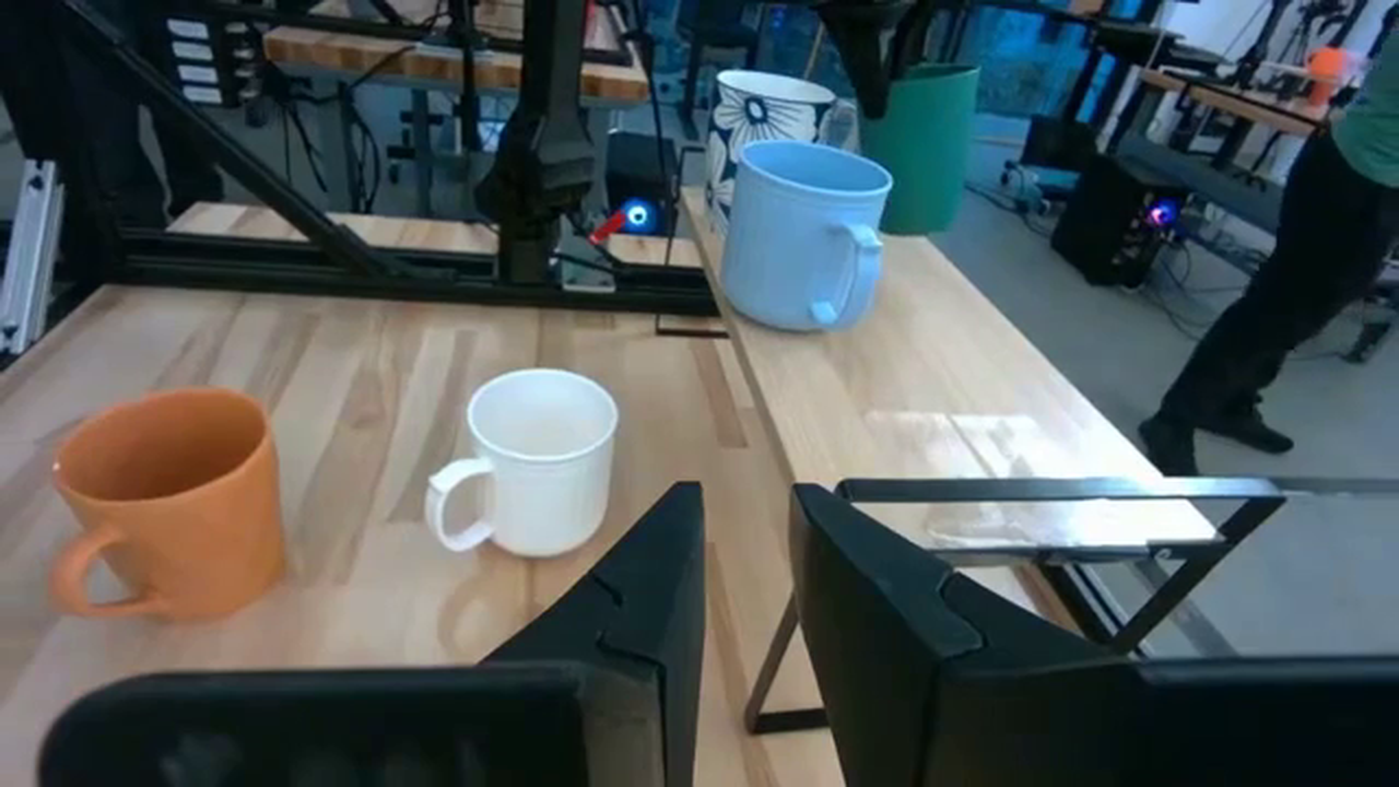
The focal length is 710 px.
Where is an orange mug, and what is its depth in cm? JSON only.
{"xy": [167, 462], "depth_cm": 37.1}
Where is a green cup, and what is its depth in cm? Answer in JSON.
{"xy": [914, 141], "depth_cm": 45.0}
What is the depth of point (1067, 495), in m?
0.282
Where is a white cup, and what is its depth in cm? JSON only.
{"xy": [541, 414], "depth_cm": 45.4}
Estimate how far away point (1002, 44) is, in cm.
464.1
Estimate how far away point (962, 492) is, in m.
0.270
